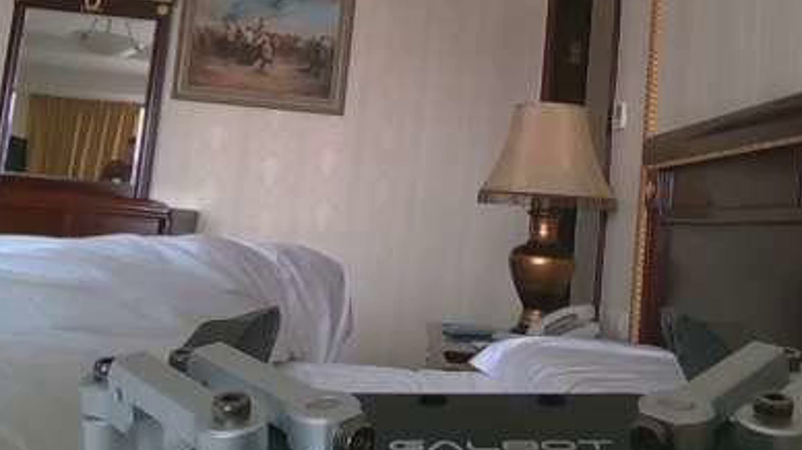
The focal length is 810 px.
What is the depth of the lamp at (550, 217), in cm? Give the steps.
Physical span: about 54.8 cm
Endpoints: (519, 107), (570, 283)
Span in pixels = sqrt((570 - 519)^2 + (283 - 107)^2) = 183 px
Depth = focal length * physical span / span in pixels = 810 * 54.8 / 183 = 242.6 cm
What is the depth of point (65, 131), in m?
3.506
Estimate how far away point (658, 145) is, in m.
1.931
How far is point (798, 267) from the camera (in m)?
1.319
